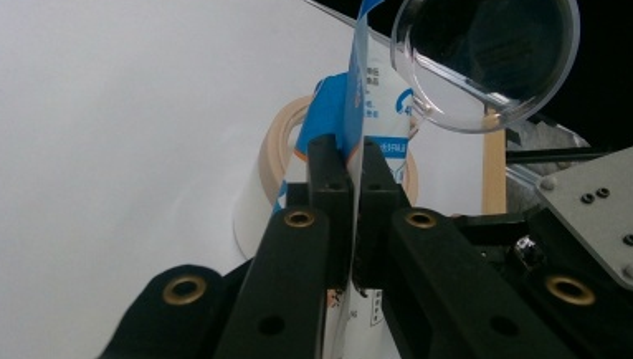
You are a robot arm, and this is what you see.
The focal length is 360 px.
What's nearer the camera in this picture, the point at <499, 136> or the point at <306, 42>? point at <306, 42>
